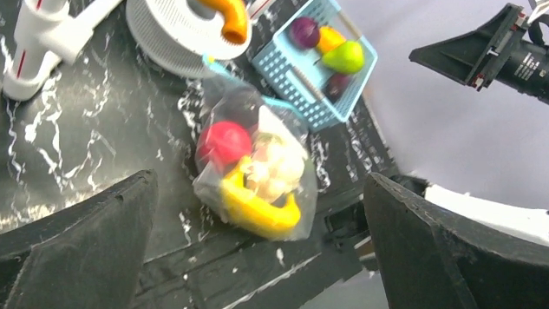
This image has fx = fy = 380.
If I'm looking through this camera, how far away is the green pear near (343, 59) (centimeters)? ~82.3 cm
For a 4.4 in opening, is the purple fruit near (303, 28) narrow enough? Yes
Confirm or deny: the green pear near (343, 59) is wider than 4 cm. Yes
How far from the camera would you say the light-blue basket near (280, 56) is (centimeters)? ~68.0 cm
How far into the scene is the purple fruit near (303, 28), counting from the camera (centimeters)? ~80.7 cm
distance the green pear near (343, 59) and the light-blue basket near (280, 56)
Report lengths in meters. ~0.205 m
